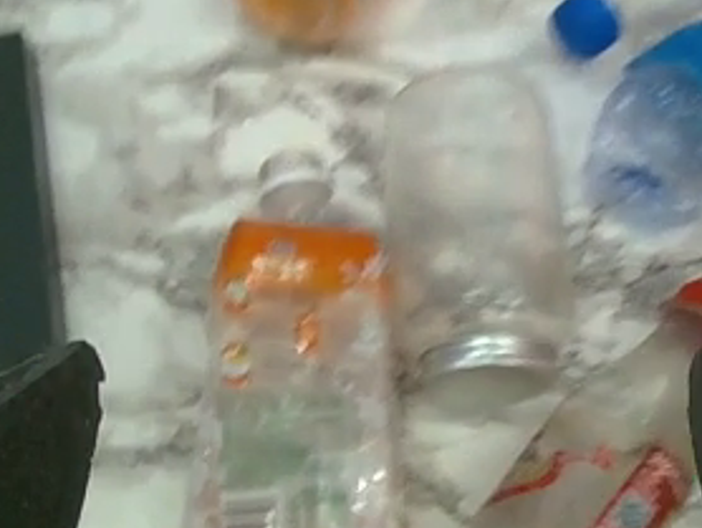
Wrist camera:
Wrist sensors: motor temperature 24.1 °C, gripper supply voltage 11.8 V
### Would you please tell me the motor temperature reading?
The motor temperature reading is 24.1 °C.

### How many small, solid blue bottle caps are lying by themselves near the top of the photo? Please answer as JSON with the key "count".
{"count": 1}

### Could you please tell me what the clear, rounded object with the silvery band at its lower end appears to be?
It appears to be a clear jar with a silvery lid.

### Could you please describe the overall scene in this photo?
Several clear containers, including bottles and a jar-like one with a silvery lid, lie on a white surface with grey marbling. There are also blue and orange items near the top and right edges, and dark shapes at the sides. The picture is somewhat blurry.

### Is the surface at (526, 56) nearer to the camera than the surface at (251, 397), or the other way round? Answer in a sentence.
Measured from the camera, the closer of the surface at (251, 397) and the surface at (526, 56) is the surface at (251, 397).

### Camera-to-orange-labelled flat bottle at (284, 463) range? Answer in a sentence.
The orange-labelled flat bottle at (284, 463) has a depth from the camera of 365 mm.

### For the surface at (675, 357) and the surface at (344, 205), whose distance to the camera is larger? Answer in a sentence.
Of the surface at (675, 357) and the surface at (344, 205), the camera is farther from the surface at (344, 205).

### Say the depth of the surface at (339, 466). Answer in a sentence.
The surface at (339, 466) lies at roughly 364 mm from the camera.

